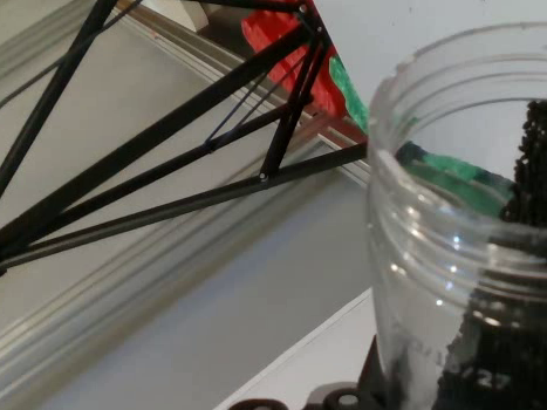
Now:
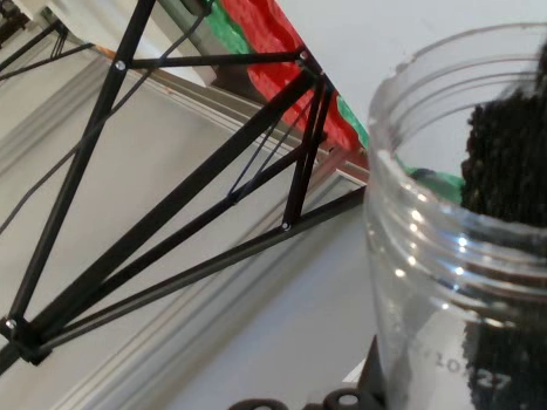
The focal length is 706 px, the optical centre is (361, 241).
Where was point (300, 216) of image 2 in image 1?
[279, 170]
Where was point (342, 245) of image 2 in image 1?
[314, 209]
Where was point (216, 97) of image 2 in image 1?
[202, 47]
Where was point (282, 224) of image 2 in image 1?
[260, 175]
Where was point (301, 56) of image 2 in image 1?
[300, 9]
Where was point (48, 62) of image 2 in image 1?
out of view
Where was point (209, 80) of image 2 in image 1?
[199, 26]
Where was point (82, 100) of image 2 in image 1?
[63, 33]
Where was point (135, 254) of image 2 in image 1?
[101, 190]
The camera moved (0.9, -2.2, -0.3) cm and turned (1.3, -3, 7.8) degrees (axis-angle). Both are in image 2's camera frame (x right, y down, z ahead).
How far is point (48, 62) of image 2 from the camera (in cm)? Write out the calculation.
Same point in image 1: out of view, so can't triangulate
Estimated depth ≈ 299.5 cm
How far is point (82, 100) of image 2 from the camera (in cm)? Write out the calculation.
Same point in image 1: (63, 33)
Lens distortion: small
Without the rotation = (63, 33) rotated by (-1.3, 3, -7.8) degrees = (84, 93)
Parallax in y = 93 - 100 = -7 px, too small to triangulate
Estimated depth ≈ 258.0 cm
